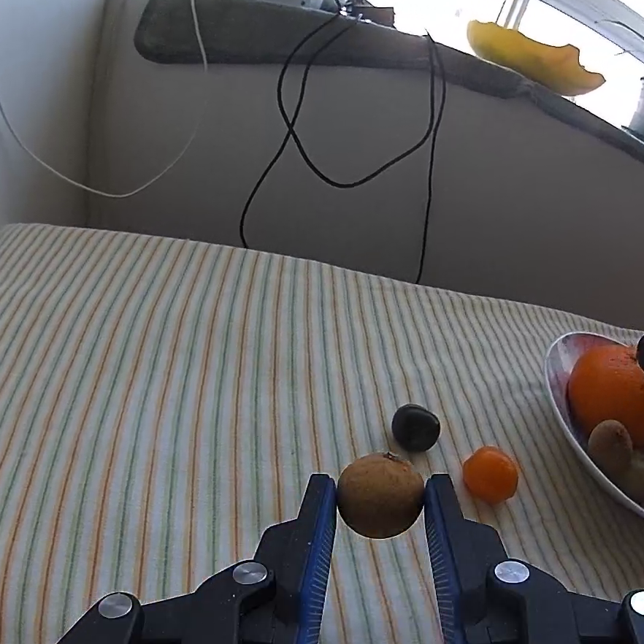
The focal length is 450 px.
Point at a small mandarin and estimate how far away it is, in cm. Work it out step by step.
Position in the image: (489, 473)
Edge pixels: (469, 494), (512, 457)
Apparent size = √((512 - 469)² + (494 - 457)²) = 57 px
True size ≈ 2.8 cm
Distance = focal length · true size / apparent size = 450 · 2.8 / 57 = 22.1 cm
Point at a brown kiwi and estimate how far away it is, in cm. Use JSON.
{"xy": [380, 496], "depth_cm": 11.5}
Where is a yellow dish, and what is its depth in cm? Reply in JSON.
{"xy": [529, 58], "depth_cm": 40.8}
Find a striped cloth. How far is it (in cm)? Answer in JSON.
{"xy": [97, 399], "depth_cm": 18.3}
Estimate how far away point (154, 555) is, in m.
0.14
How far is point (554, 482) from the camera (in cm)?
23.6
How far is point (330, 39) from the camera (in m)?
0.35
